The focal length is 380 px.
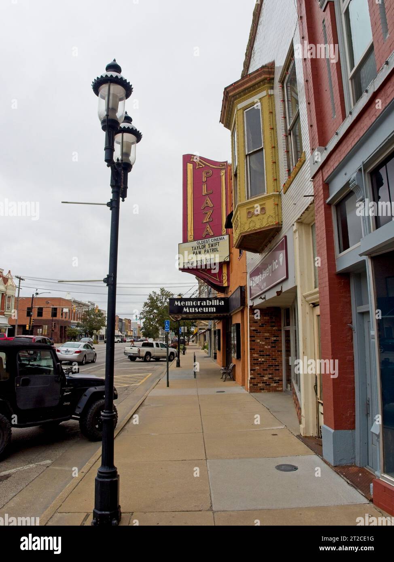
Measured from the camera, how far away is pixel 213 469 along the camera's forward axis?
17.6ft

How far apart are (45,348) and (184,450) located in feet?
10.00

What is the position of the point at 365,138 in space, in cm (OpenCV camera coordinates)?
(195, -164, 440)

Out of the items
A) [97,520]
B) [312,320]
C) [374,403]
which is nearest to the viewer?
[97,520]

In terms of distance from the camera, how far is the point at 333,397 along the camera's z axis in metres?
5.14

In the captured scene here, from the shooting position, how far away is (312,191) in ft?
21.1

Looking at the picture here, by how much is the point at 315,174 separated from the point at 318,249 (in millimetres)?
1216

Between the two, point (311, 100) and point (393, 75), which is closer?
point (393, 75)

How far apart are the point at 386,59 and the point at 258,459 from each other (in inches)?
211

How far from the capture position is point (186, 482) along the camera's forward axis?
489 cm

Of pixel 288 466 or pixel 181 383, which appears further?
pixel 181 383

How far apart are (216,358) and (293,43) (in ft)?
74.0

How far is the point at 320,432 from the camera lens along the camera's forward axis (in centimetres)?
657

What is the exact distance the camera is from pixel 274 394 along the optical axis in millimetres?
11336

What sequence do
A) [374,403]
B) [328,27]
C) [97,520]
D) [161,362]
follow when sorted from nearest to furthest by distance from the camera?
1. [97,520]
2. [374,403]
3. [328,27]
4. [161,362]

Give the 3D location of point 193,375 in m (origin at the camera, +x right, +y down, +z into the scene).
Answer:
(-0.16, 4.54, 18.28)

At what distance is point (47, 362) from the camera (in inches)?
272

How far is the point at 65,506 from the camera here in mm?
4277

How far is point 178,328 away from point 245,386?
454 inches

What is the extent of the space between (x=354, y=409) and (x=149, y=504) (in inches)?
114

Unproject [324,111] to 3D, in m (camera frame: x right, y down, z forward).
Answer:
(2.00, -2.66, 6.00)

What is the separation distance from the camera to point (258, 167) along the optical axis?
9.48 m
